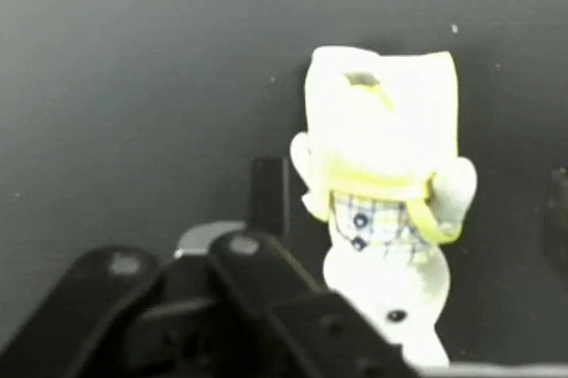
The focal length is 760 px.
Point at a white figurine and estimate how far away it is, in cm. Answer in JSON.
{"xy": [387, 174], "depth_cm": 18.3}
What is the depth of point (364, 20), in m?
0.200
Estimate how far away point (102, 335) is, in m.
0.099
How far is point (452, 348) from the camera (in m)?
0.232
